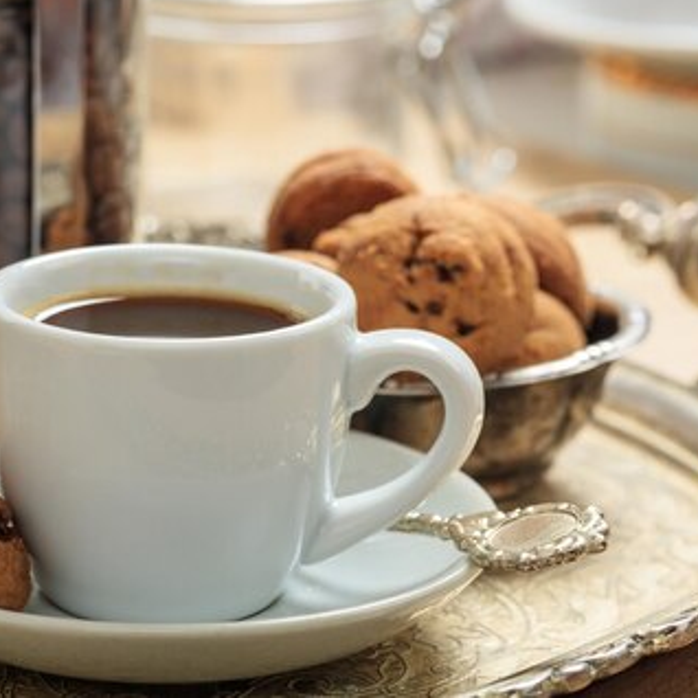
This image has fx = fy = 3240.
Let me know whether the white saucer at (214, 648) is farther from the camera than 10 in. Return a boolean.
true
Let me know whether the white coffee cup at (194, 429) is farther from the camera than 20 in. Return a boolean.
true
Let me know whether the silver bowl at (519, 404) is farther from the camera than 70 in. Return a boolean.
false
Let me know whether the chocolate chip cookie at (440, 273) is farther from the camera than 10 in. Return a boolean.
true
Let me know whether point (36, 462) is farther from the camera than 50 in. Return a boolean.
false
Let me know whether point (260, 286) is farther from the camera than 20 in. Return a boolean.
true
